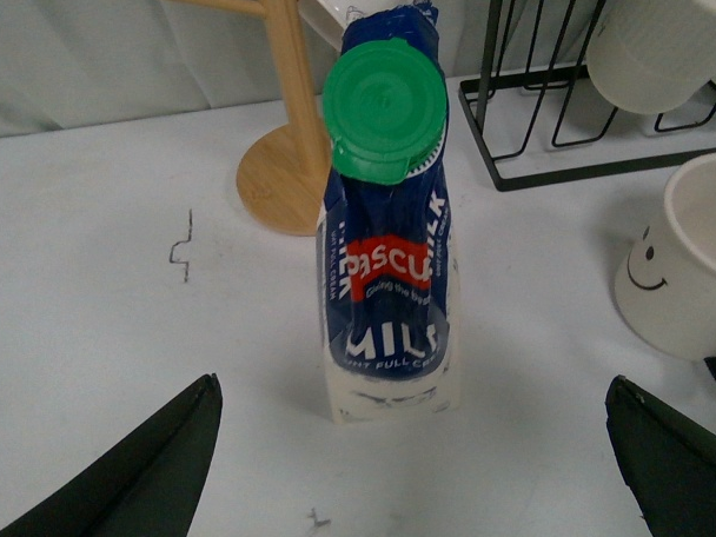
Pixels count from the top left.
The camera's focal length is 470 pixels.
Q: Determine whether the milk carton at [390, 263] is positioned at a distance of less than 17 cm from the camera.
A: Yes
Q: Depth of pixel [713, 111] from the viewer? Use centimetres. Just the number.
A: 36.2
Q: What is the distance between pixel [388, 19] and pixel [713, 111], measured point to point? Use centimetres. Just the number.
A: 36.8
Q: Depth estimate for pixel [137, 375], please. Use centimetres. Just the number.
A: 29.9
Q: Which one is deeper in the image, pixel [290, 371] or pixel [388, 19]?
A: pixel [290, 371]
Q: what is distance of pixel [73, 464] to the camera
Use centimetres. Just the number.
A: 26.8
